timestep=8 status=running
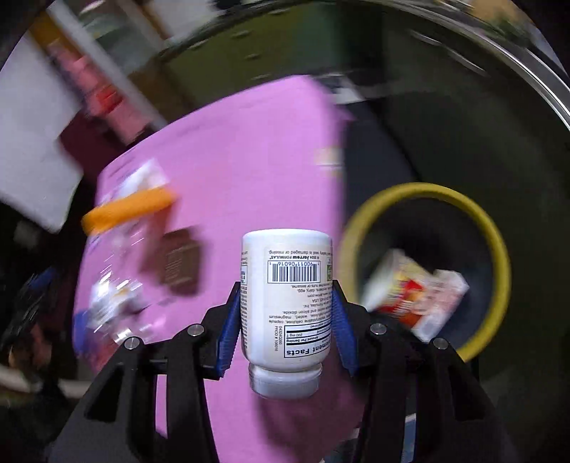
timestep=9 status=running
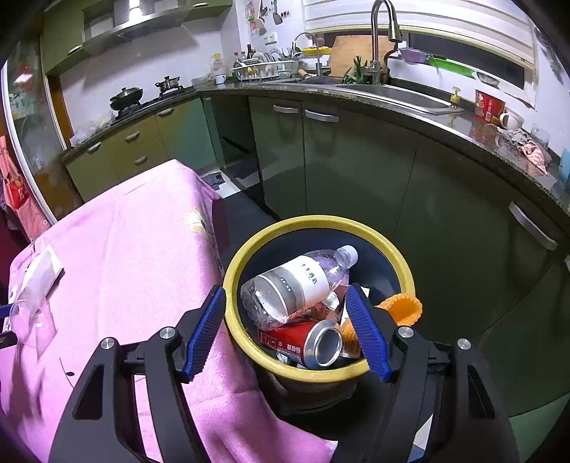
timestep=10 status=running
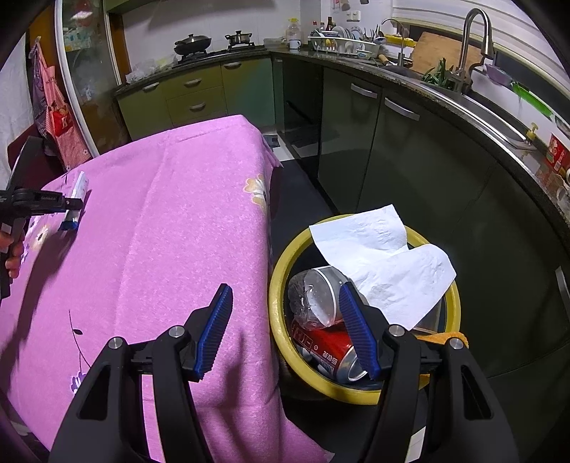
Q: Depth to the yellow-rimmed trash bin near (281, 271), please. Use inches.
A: 9 inches.
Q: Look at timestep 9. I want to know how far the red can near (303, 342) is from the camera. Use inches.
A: 8 inches.
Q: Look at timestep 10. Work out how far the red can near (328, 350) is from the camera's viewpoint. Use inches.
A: 8 inches.
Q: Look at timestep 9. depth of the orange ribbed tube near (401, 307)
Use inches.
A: 7 inches.
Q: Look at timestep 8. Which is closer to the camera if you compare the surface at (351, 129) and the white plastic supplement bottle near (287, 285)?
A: The white plastic supplement bottle near (287, 285).
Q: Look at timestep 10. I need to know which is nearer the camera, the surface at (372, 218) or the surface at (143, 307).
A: The surface at (143, 307).
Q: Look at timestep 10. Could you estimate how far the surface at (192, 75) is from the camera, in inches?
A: 47 inches.
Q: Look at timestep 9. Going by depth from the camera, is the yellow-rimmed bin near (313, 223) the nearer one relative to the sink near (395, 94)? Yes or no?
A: Yes.
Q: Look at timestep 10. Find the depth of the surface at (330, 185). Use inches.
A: 44 inches.
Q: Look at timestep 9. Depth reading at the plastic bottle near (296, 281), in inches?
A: 9 inches.
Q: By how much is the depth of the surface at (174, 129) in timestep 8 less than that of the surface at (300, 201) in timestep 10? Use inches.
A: 35 inches.
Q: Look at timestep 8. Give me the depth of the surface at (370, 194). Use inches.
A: 38 inches.
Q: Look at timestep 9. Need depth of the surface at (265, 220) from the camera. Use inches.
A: 53 inches.
